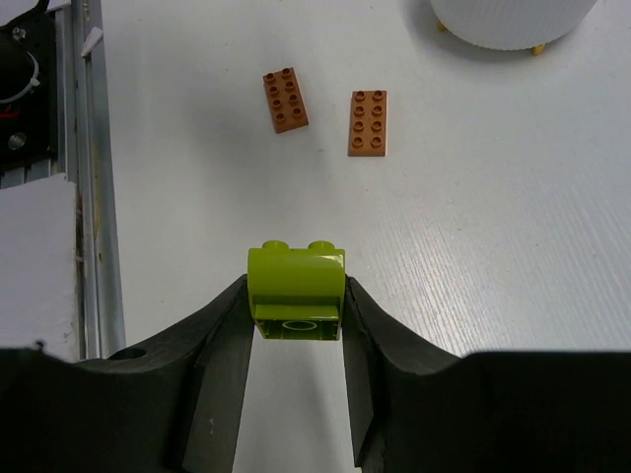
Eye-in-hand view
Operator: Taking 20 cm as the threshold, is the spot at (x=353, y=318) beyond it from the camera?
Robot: No.
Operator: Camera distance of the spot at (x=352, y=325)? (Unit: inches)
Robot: 4.1 in.
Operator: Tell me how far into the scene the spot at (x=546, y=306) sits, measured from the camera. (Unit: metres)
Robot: 0.284 m.
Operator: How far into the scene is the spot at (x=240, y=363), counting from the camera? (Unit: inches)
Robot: 4.5 in.
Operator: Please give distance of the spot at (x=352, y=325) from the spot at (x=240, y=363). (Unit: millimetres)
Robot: 37 mm.
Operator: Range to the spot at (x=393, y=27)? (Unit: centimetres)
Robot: 38.4 cm.
